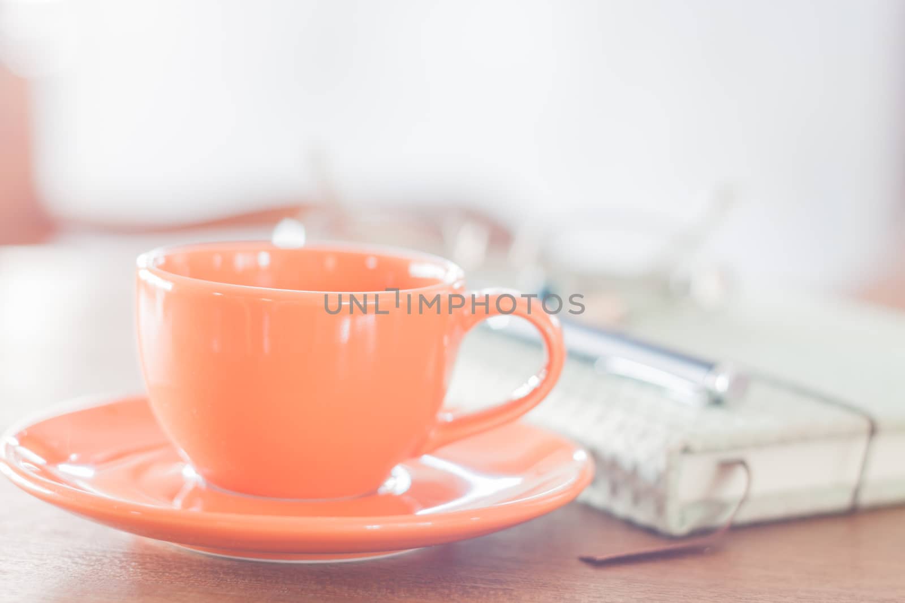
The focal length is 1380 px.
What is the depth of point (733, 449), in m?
0.35
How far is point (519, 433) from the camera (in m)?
0.38
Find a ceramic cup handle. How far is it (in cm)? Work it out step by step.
Pixel: (522, 393)
Edges: (426, 452), (541, 304)
Apparent size = √((541 - 426)² + (452 - 304)²) = 187 px
Actual size ≈ 4.7 cm
Distance from the camera = focal length · actual size / apparent size = 1380 · 4.7 / 187 = 34.7 cm
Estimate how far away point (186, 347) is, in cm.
32.5
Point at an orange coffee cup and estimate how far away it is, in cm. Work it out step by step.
Pixel: (313, 361)
Edges: (143, 358), (559, 365)
Apparent size = √((559 - 143)² + (365 - 358)²) = 416 px
Actual size ≈ 9.9 cm
Distance from the camera = focal length · actual size / apparent size = 1380 · 9.9 / 416 = 32.8 cm
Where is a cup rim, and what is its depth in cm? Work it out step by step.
Pixel: (168, 278)
Edges: (136, 265), (464, 273)
Apparent size = √((464 - 136)² + (273 - 265)²) = 328 px
Actual size ≈ 8.3 cm
Distance from the camera = focal length · actual size / apparent size = 1380 · 8.3 / 328 = 34.9 cm
